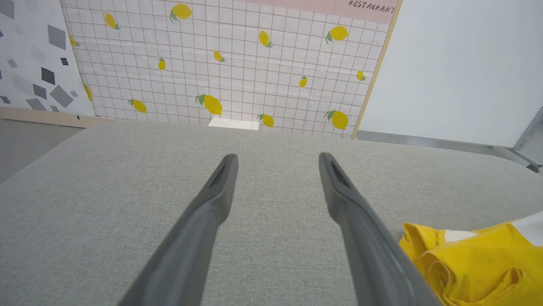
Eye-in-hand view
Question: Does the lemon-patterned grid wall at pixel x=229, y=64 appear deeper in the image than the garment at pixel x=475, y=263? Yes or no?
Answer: Yes.

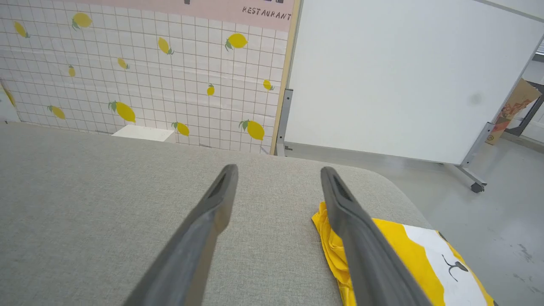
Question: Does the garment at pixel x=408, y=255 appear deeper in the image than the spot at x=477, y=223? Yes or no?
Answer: No.

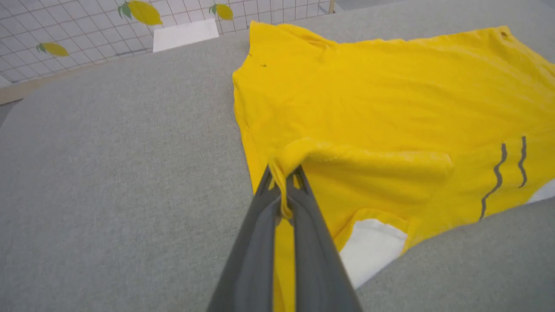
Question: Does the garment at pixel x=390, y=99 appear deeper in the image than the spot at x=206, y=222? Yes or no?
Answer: Yes.

